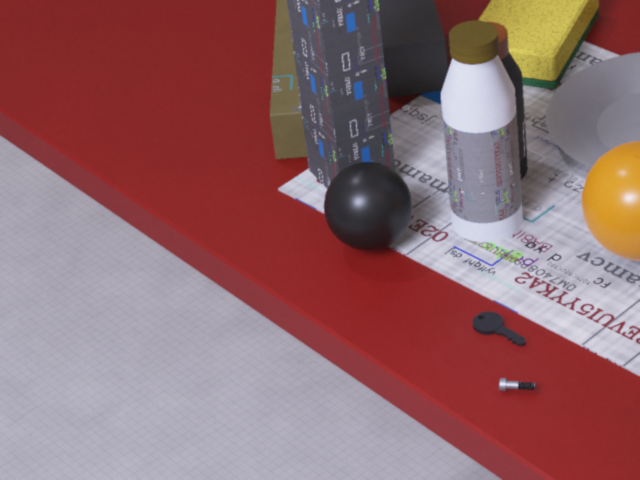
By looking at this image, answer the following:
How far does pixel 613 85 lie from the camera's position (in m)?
1.545

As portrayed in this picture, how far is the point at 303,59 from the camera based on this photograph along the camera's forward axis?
144.9 centimetres

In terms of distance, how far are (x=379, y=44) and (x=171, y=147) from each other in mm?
203

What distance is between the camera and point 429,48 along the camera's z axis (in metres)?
1.557

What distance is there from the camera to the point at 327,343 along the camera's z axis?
1.390 m

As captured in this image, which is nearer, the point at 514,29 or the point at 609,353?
the point at 609,353

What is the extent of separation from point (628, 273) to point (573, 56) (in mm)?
250

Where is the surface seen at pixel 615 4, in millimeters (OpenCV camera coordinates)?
(217, -173, 1649)

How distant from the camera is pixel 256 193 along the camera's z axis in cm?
150.5

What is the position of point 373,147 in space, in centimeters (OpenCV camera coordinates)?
(3.5, -6.0, 146.7)

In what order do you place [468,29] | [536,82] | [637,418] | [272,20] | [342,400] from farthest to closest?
1. [342,400]
2. [272,20]
3. [536,82]
4. [468,29]
5. [637,418]

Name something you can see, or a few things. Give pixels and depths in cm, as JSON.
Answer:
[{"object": "ball", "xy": [368, 206], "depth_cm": 140.1}, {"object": "key", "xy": [495, 326], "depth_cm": 136.2}]

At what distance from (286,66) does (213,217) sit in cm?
13.4

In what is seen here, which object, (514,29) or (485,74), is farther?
(514,29)

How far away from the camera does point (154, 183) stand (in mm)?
1527

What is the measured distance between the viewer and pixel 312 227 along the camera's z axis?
4.816 ft

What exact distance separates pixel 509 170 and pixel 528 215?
54 mm

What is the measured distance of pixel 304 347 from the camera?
2.517 meters
